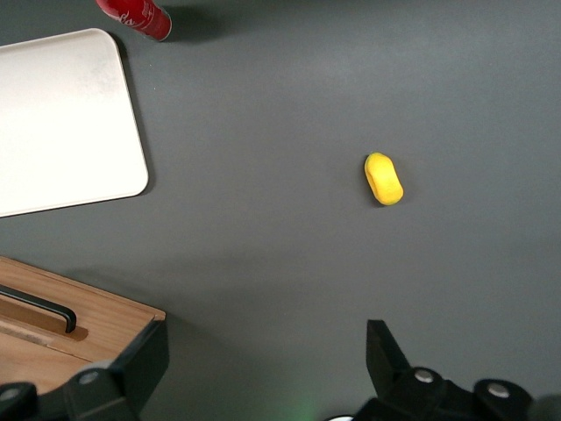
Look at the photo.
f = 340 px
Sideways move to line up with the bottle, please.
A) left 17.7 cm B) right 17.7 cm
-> A)
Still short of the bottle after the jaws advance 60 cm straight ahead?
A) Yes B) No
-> B)
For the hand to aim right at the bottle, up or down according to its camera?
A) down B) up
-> B)
